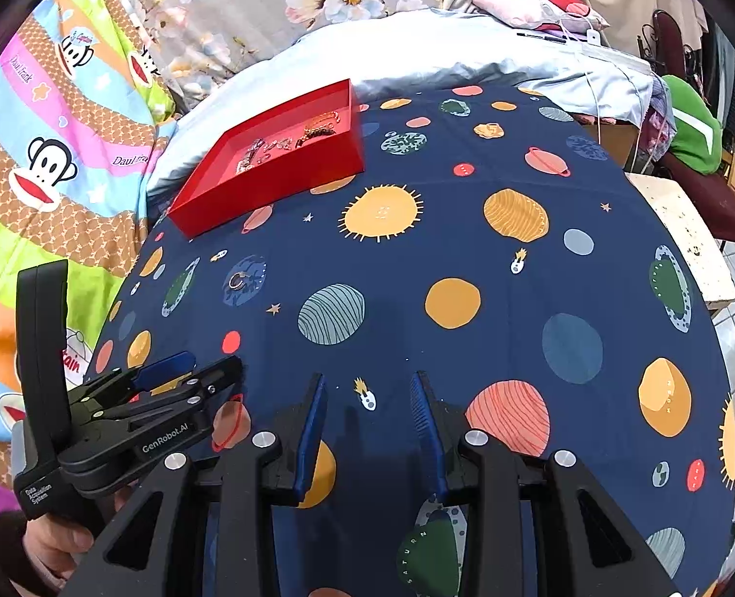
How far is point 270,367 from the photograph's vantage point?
194 millimetres

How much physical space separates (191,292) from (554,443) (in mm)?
323

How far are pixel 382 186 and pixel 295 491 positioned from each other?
250mm

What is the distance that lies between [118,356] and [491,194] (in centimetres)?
42.8

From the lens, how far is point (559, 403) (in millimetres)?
126

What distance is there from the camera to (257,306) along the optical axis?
22.9cm

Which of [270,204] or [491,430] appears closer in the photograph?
[491,430]

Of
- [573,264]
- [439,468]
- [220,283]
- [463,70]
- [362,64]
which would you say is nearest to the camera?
[439,468]

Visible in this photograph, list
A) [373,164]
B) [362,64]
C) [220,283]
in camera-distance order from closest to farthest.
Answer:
1. [220,283]
2. [373,164]
3. [362,64]

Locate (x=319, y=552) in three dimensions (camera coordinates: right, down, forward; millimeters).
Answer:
(-26, 135, 117)

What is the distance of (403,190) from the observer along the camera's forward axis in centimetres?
25.0

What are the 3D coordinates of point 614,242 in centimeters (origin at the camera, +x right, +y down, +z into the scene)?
(18.0, -4.3, 16.2)

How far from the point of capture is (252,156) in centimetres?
41.4

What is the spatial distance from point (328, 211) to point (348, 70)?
1.378 ft

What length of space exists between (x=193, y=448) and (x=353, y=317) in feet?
0.503

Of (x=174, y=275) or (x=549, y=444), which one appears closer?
(x=549, y=444)

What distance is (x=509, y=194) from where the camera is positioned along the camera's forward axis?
21.4cm

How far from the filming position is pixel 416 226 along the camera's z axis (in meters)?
0.222

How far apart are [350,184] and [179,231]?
0.269 meters

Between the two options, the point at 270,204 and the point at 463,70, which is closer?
the point at 270,204

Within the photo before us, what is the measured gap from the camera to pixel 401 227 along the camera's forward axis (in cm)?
22.6

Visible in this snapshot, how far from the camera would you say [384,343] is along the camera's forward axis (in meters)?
0.178

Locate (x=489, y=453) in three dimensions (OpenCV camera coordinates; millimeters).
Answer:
(33, 41, 68)
